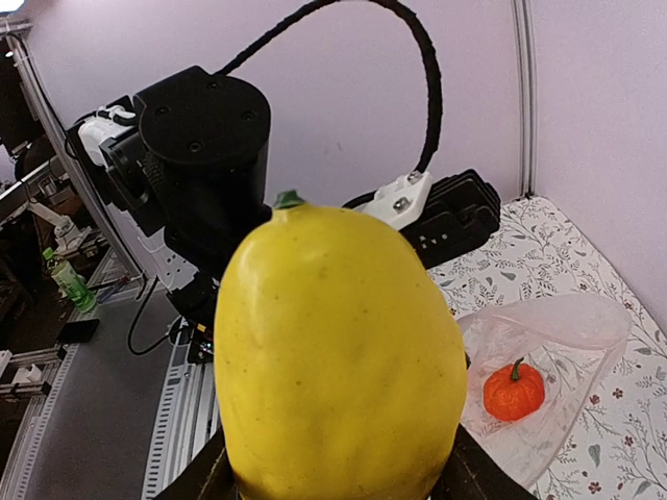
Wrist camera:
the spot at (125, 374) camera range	0.618 m
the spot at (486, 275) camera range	0.607 m
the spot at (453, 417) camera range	0.067 m
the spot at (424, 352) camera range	0.064 m
